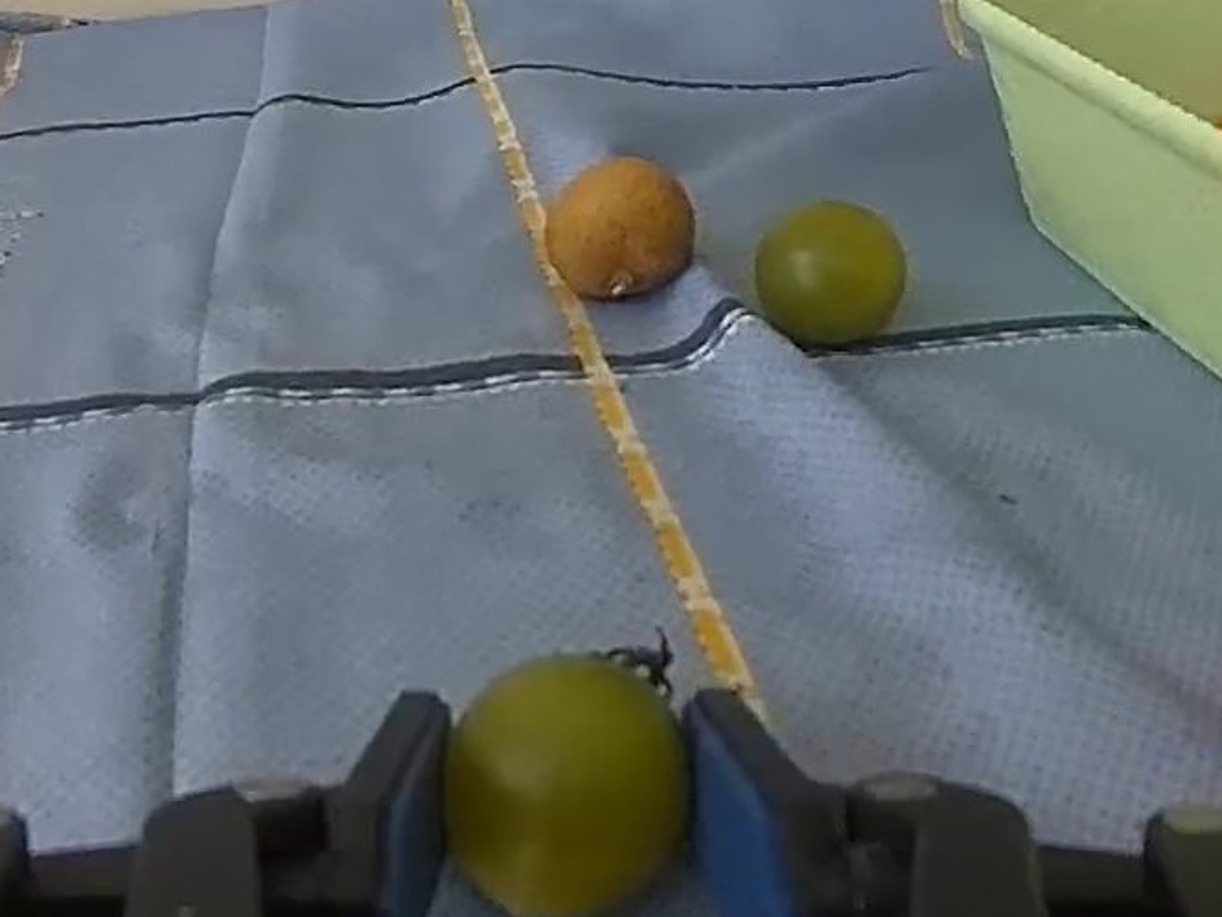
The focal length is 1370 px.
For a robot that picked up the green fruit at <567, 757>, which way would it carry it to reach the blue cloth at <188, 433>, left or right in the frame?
left
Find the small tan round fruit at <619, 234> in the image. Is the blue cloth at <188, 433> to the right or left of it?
left
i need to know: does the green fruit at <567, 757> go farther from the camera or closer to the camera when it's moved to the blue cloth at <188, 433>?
farther
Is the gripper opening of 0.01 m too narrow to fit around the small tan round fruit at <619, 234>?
yes
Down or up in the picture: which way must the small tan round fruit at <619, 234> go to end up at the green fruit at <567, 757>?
down
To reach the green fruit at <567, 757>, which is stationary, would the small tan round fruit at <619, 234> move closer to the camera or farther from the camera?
closer
